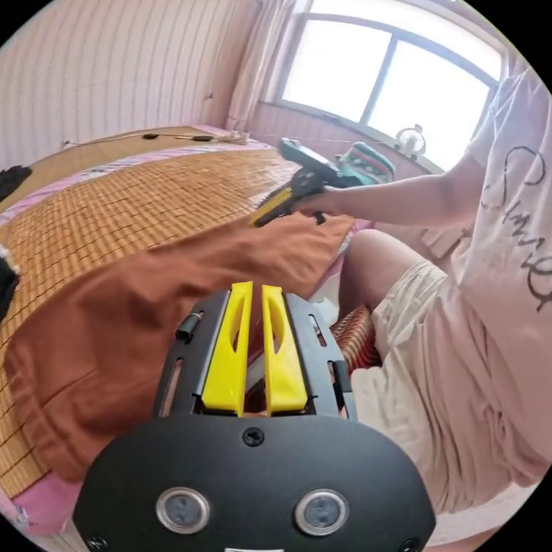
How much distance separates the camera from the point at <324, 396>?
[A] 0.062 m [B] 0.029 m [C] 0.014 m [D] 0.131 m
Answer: A
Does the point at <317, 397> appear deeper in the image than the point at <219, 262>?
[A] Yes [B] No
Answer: B
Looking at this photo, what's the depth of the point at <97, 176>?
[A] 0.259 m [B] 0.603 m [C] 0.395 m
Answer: B
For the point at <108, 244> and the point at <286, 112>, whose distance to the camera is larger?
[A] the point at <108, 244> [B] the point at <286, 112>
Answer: B
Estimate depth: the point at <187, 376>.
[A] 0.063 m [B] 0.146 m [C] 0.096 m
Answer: A
